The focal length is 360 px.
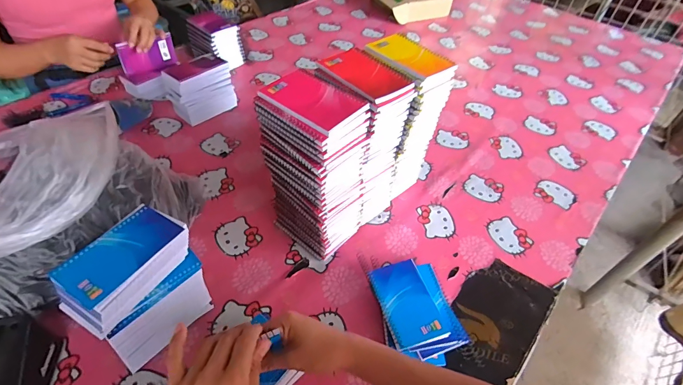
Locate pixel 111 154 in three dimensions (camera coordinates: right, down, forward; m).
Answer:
(-0.373, -0.061, 0.578)

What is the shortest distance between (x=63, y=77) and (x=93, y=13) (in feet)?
0.665

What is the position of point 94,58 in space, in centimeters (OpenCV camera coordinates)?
(-57.4, -31.1, 83.2)

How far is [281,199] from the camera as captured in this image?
2.097ft

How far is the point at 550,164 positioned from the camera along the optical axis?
86.7 centimetres

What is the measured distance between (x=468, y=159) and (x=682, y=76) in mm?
1291

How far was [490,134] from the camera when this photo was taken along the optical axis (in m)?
0.941

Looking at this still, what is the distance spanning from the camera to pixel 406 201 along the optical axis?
75.3 centimetres

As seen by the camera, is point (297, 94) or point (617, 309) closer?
point (297, 94)

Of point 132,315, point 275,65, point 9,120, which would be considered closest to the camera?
point 132,315

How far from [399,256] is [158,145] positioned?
607 millimetres

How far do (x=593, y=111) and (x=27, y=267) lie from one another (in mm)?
1341

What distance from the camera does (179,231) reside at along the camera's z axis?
1.527 ft

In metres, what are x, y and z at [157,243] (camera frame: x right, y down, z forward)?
(-0.231, 0.065, 0.450)

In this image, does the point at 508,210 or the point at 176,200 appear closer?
the point at 176,200

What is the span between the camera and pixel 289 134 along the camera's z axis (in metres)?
0.480

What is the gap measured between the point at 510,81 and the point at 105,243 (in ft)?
3.760

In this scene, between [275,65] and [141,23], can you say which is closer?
[141,23]

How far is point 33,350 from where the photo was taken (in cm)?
46.9

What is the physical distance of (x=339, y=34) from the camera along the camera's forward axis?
1.318 m

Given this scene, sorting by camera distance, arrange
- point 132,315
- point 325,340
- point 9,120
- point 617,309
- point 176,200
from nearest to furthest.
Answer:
point 325,340, point 132,315, point 176,200, point 9,120, point 617,309

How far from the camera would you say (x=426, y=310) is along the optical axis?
556mm

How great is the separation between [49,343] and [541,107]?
122.7 cm
